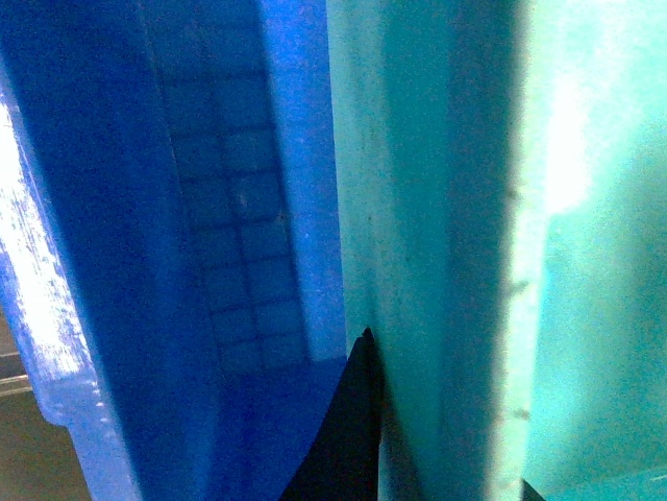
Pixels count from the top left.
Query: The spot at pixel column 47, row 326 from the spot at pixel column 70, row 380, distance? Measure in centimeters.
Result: 1.6
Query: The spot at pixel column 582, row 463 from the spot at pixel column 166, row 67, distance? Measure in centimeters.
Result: 27.0
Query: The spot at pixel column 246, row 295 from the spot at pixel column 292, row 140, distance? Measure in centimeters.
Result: 10.0
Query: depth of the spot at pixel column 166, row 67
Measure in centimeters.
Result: 22.1
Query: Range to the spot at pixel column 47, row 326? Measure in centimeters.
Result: 10.6
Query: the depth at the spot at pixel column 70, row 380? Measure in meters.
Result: 0.111
